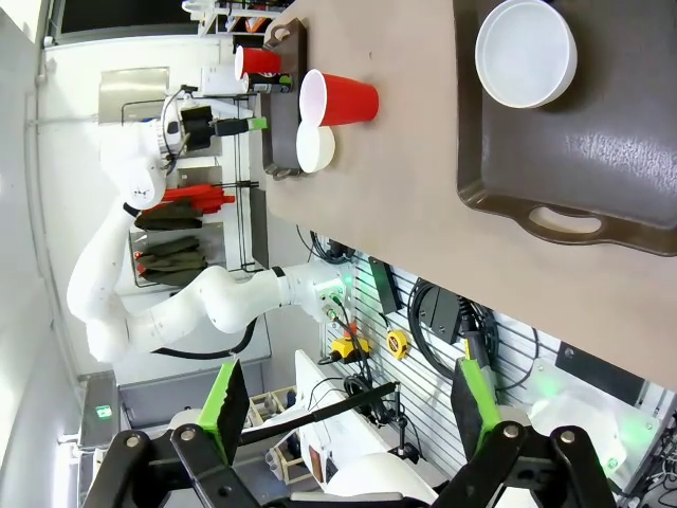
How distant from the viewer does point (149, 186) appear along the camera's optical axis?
26.27 inches

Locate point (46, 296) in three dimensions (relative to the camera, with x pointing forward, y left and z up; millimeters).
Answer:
(3322, 3209, -390)

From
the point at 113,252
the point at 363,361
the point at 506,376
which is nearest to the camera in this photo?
the point at 506,376

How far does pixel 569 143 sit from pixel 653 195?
0.103m

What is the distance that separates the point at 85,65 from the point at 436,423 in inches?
172.89

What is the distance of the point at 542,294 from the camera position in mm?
388

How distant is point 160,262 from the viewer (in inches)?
162.00

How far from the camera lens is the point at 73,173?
10.895ft

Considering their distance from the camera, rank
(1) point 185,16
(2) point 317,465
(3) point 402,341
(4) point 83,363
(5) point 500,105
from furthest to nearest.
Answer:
1. (4) point 83,363
2. (1) point 185,16
3. (2) point 317,465
4. (3) point 402,341
5. (5) point 500,105

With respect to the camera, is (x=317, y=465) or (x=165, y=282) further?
(x=165, y=282)

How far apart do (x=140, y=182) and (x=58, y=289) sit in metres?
4.076

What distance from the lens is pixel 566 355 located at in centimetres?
49.9

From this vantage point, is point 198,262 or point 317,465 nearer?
point 317,465

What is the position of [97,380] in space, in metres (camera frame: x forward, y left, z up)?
(4.125, 3.132, -1.545)

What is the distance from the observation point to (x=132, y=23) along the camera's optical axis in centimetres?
309.5

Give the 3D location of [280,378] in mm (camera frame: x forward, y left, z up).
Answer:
(4481, 712, -1421)

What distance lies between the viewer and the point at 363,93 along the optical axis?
582mm

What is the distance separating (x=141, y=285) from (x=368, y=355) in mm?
3934

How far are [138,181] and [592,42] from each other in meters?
0.747

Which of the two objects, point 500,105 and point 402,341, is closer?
point 500,105

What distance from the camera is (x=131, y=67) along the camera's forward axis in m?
3.250

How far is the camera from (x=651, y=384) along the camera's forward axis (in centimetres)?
37.2

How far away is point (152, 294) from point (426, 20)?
4.495m
